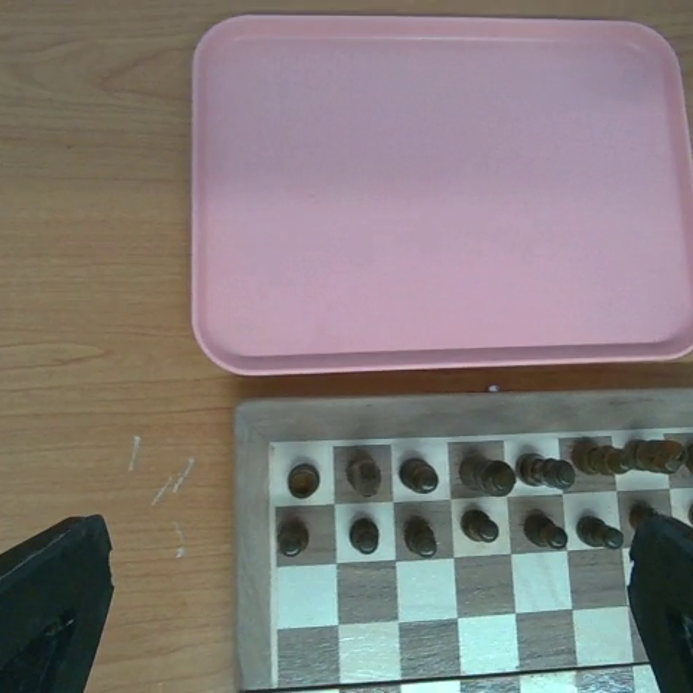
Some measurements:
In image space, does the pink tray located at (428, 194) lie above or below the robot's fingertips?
above
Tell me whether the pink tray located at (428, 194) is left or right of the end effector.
right
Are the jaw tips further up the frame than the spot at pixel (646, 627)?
yes
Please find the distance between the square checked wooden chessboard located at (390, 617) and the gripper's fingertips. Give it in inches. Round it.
9 inches
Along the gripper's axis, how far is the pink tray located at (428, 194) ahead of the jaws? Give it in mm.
283 millimetres
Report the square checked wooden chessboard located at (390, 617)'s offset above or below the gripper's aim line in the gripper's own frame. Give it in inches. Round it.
down: 7 inches
